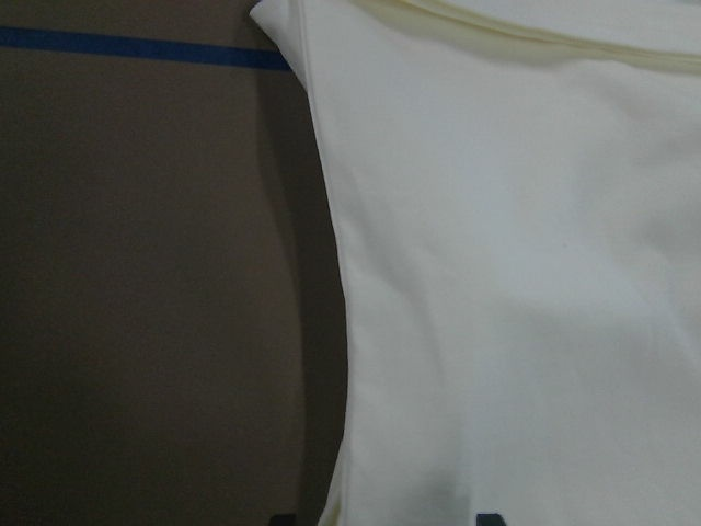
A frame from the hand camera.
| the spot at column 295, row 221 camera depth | 8.1 inches |
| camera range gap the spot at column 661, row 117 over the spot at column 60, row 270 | 2.5 inches |
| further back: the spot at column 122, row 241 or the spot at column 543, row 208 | the spot at column 543, row 208 |
